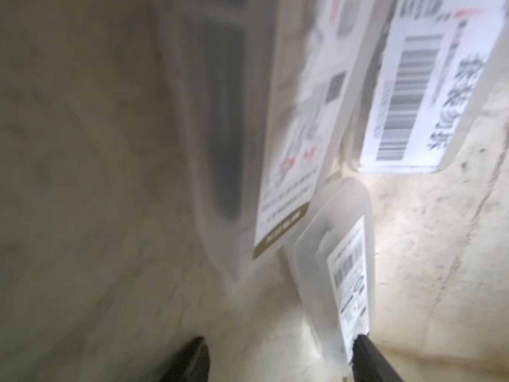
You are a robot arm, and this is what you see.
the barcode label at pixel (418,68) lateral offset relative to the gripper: Right: 3.8 centimetres
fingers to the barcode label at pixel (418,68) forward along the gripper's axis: 1.7 centimetres
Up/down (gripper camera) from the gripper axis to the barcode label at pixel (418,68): Up
